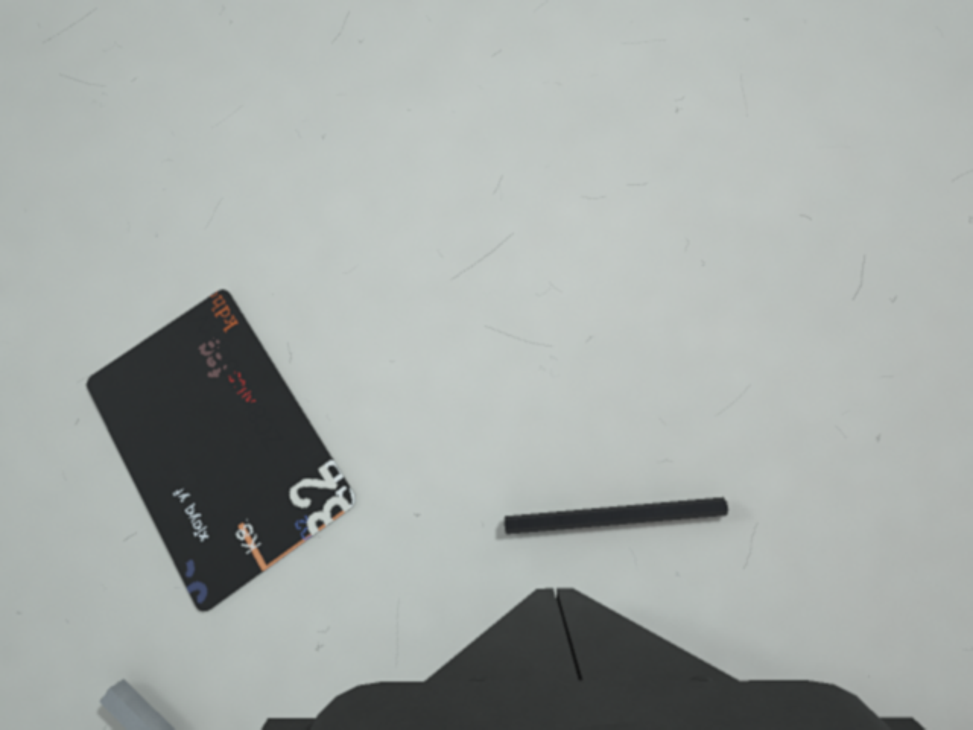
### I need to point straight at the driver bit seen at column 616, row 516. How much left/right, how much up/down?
right by 1.7 centimeters / up by 1.8 centimeters

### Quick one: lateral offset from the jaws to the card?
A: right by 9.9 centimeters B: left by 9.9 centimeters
B

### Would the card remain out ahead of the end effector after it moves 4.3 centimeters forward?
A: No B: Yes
A

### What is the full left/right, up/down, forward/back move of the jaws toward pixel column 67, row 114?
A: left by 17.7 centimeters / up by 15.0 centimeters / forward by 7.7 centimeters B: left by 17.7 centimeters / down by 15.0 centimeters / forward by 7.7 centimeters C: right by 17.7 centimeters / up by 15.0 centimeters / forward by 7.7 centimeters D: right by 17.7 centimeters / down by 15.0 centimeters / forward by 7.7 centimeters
A

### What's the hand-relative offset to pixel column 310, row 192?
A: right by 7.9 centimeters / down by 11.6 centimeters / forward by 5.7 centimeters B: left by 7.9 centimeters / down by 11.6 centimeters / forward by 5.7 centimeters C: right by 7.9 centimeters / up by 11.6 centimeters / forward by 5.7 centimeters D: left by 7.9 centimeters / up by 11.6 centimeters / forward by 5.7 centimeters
D

